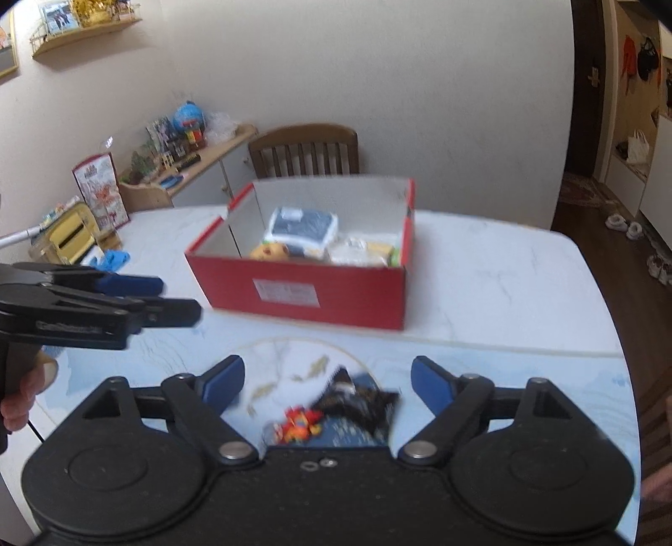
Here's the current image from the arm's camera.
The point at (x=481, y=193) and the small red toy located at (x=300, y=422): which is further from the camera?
the point at (x=481, y=193)
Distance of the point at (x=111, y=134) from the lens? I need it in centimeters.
81.9 cm
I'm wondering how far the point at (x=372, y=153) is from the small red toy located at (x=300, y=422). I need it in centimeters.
111.0 cm
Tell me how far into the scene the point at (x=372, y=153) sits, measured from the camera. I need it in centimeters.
115.4 cm
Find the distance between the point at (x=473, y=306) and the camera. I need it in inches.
15.1 in
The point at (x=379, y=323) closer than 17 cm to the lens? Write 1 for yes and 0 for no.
0
